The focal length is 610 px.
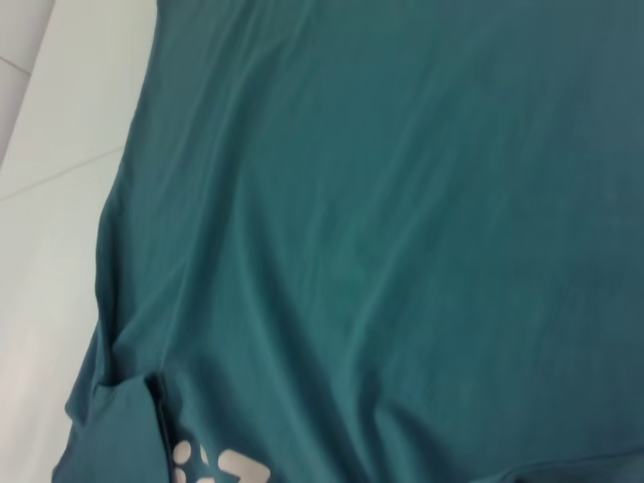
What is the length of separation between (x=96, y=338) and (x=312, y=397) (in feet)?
0.775

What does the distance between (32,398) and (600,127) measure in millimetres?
505

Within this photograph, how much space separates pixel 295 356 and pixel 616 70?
0.716ft

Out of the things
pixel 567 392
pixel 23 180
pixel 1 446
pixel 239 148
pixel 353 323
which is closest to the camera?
pixel 567 392

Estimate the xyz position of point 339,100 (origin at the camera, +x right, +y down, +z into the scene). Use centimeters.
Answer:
(0.8, -9.7, 40.8)

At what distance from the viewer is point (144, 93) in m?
0.603

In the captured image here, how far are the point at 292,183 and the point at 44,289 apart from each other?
33.6cm

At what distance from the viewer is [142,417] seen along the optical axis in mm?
399

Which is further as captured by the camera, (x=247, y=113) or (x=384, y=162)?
(x=247, y=113)

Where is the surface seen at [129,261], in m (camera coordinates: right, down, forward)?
(-0.166, 0.014, 0.512)

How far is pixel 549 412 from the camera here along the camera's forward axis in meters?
0.247

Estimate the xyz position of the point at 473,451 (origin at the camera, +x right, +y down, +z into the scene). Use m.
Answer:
(0.062, 0.088, 0.260)

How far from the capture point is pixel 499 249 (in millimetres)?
288

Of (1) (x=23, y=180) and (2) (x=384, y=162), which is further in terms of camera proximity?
(1) (x=23, y=180)

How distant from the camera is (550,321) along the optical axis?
26.0cm

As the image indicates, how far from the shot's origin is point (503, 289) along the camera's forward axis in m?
0.279

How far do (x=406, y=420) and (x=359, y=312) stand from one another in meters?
0.065

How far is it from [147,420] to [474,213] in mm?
247

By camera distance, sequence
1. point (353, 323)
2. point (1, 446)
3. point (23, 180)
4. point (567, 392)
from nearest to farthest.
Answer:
1. point (567, 392)
2. point (353, 323)
3. point (1, 446)
4. point (23, 180)

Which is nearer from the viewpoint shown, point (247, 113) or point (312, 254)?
point (312, 254)

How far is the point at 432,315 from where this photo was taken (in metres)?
0.298

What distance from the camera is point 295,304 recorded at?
364 millimetres

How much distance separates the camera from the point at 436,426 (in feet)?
0.904
